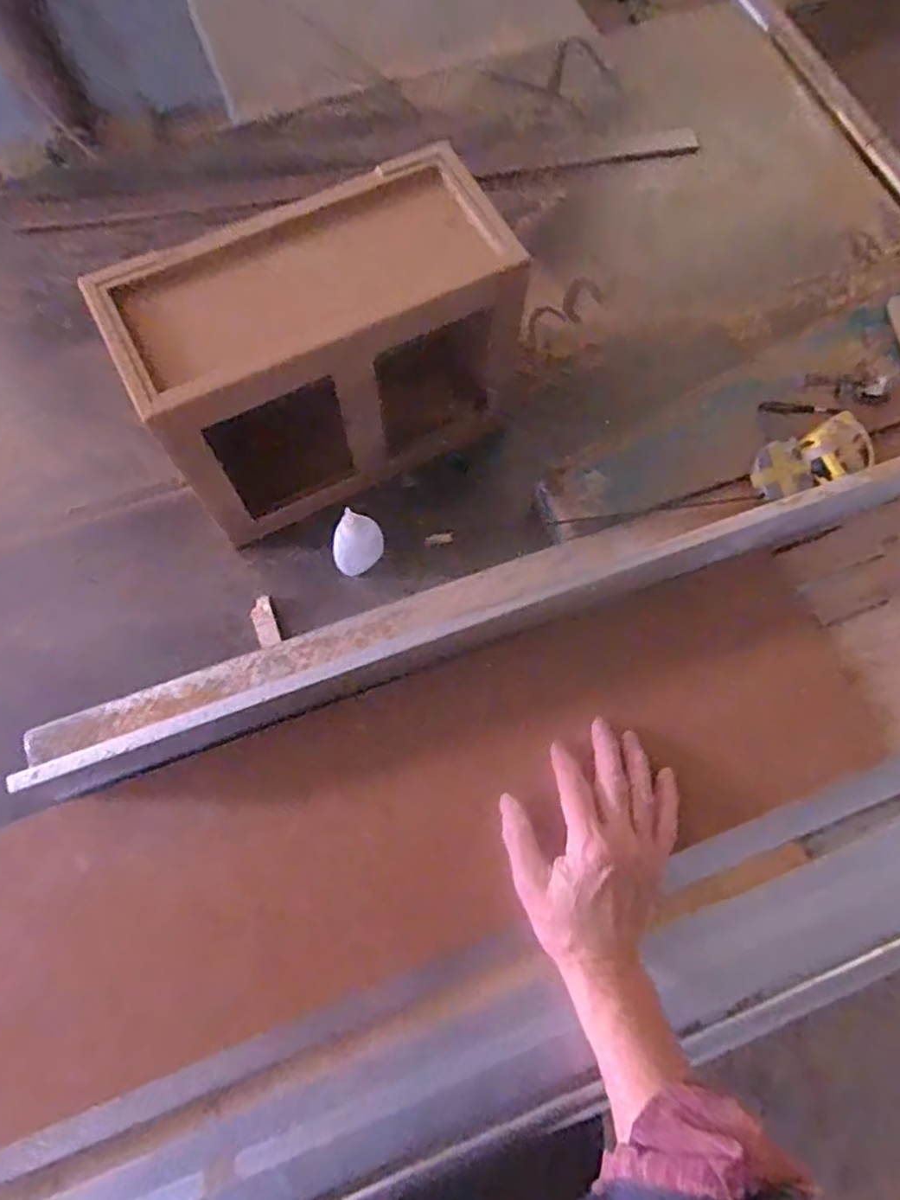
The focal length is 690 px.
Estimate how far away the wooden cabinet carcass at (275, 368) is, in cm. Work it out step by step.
Edges: (143, 425), (529, 256)
True size ≈ 33.8 cm
Apparent size = √((529 - 143)² + (425 - 256)²) = 421 px
Depth = focal length × true size / apparent size = 690 × 33.8 / 421 = 55.4 cm
